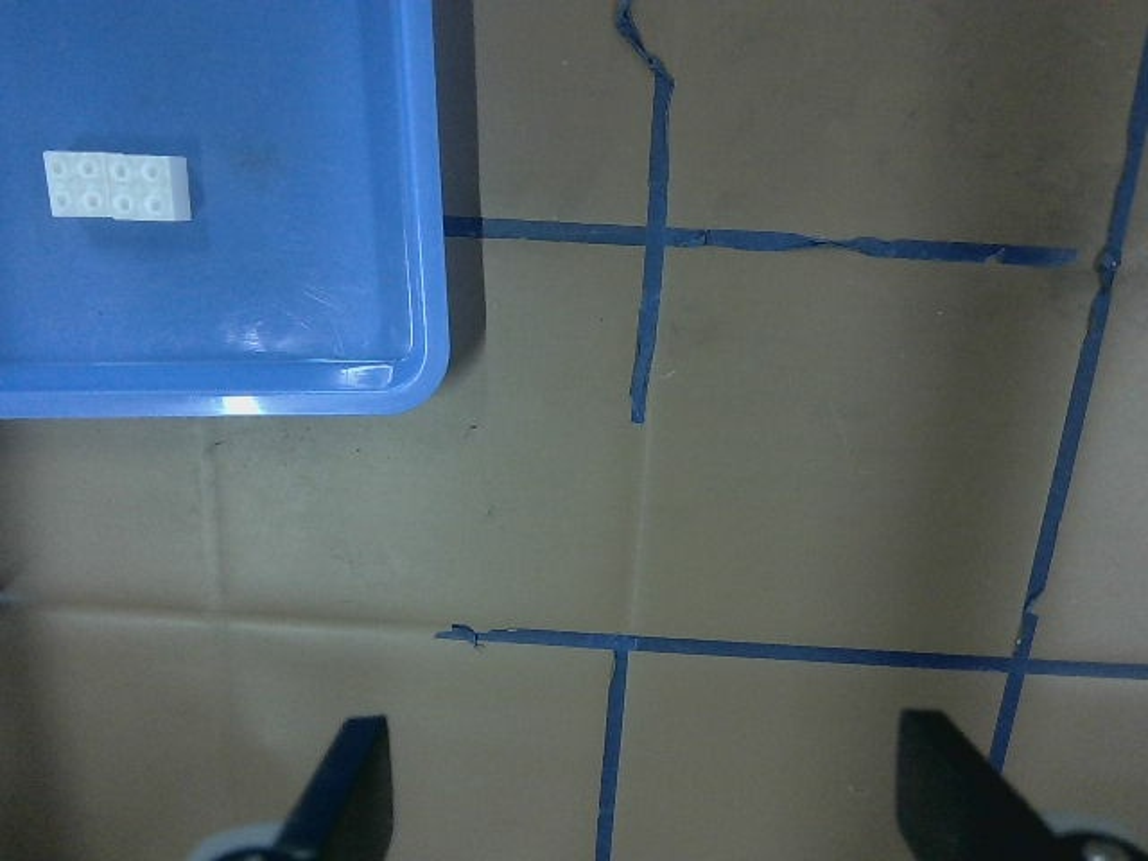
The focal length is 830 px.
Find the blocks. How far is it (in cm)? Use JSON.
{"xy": [117, 185], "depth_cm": 41.5}
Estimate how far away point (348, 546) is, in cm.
48.7
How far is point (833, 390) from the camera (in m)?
0.453
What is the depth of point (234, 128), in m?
0.425
